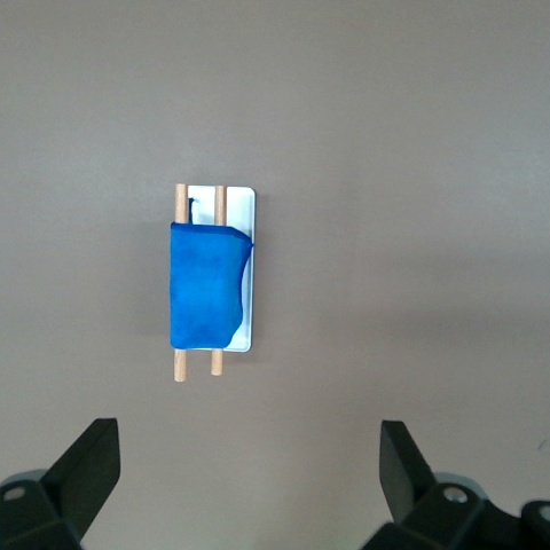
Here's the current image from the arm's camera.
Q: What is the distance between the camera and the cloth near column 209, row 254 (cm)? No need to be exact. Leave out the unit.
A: 53
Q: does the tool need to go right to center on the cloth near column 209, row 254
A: No
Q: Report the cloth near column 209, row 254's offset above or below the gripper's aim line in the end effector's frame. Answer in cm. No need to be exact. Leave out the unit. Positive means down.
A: -6
